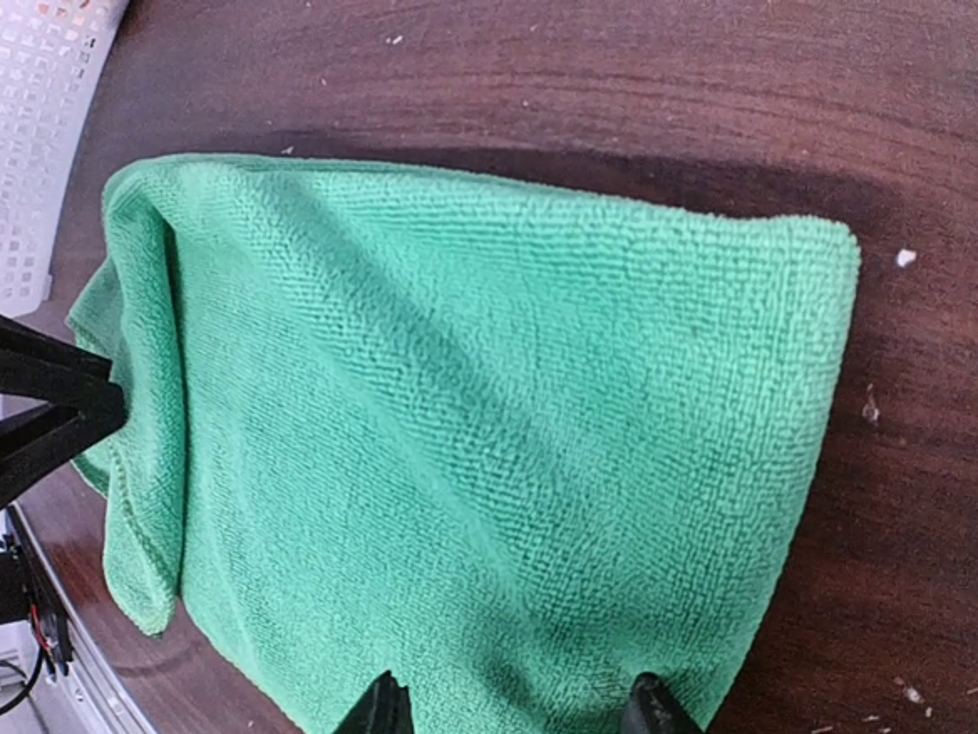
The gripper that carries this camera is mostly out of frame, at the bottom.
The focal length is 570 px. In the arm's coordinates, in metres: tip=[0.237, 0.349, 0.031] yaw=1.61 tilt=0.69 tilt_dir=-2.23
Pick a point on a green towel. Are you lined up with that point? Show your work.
Green towel: at (473, 436)
Going straight down, the gripper lands at: (529, 692)
Gap right in the image ≈ -0.006 m
Gap up in the image ≈ 0.048 m
Image right, in the arm's axes = (cos(yaw), sin(yaw)) = (cos(1.61), sin(1.61)) = (-0.039, 0.999)
Image up, in the arm's axes = (-sin(yaw), cos(yaw)) = (-0.999, -0.039)
Move = gap right * image right + gap up * image up = -0.006 * (-0.039, 0.999) + 0.048 * (-0.999, -0.039) = (-0.048, -0.008) m
Target = tip + move = (0.237, 0.349) + (-0.048, -0.008) = (0.189, 0.341) m
Distance to move = sqrt((-0.048)^2 + (-0.008)^2) = 0.049 m
Lined up (within 0.02 m)? 0.049 >= 0.02, so no
